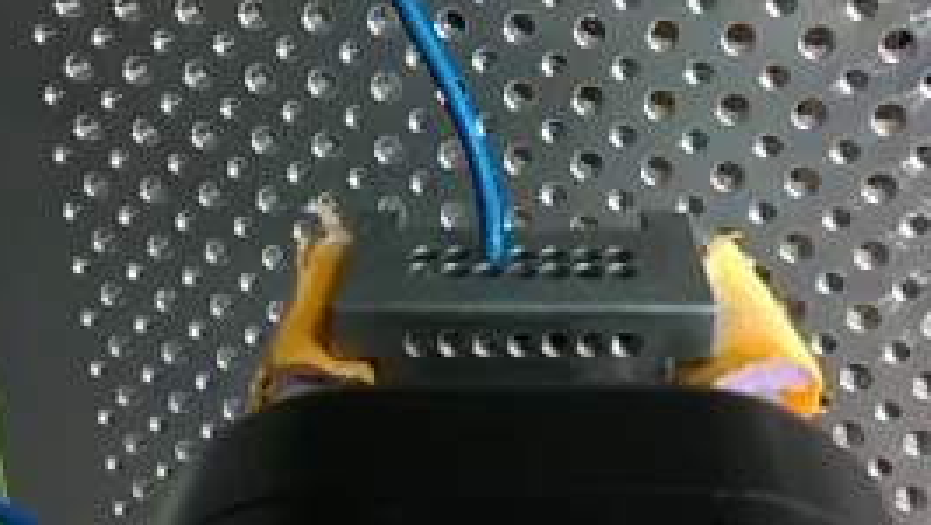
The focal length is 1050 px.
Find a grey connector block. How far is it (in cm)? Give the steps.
Position in the image: (579, 313)
Edge pixels: (334, 299), (712, 299)
Apparent size = 712 - 334 = 378 px
Physical size ≈ 4.1 cm
Distance from the camera = focal length · physical size / apparent size = 1050 · 4.1 / 378 = 11.4 cm
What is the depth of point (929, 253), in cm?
29.3
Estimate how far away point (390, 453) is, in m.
0.08
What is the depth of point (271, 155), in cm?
32.7
